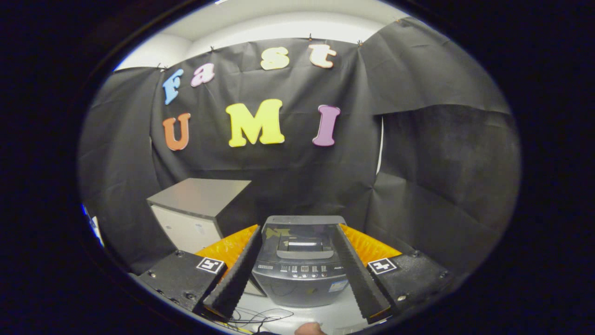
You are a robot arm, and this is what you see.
Q: Locate a black cloth wall with one point. Format: JSON
A: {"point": [418, 163]}
Q: How much distance separates the camera from the surface at x=365, y=84 in inches? Format: JSON
A: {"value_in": 29.1}
Q: Could you estimate how far the surface at x=427, y=144 is from the camera in inches? Format: JSON
A: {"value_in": 19.0}
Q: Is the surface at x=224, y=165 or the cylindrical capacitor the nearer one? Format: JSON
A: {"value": null}
